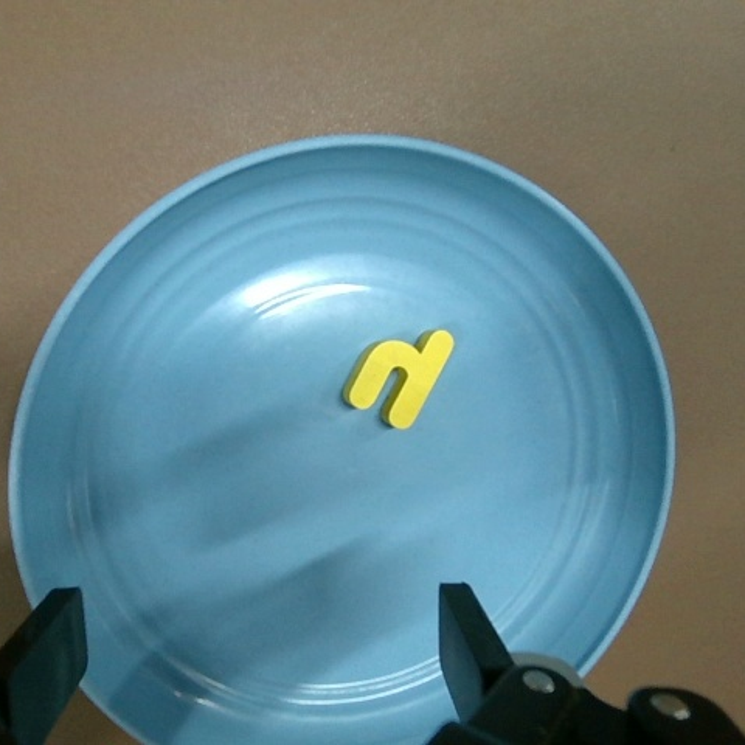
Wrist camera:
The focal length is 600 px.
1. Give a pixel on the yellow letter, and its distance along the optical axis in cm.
[405, 376], 18.6 centimeters
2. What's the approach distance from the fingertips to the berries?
No berries in view, so I can't say.
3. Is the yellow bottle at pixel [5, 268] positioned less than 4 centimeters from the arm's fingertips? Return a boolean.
I can't answer that: there isn't a yellow bottle in the photo.
